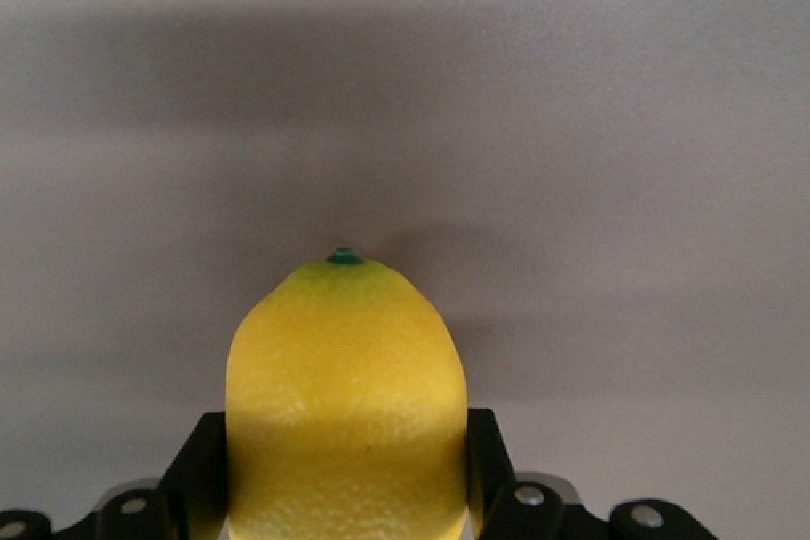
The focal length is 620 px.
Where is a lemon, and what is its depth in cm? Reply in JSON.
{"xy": [346, 382], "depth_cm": 13.1}
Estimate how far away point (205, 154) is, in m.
0.17
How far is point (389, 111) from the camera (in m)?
0.16
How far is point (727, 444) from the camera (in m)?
0.20
